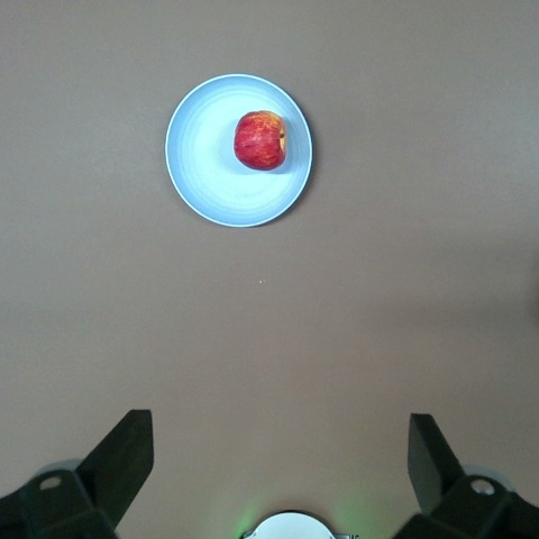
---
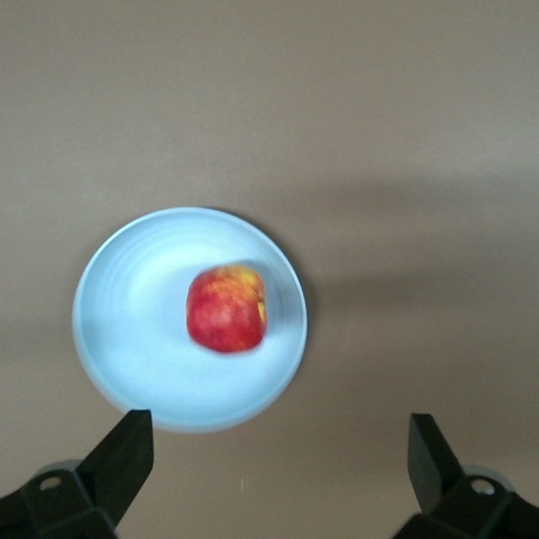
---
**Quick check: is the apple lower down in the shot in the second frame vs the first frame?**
yes

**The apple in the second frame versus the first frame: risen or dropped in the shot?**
dropped

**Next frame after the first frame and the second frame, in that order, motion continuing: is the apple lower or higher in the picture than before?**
lower

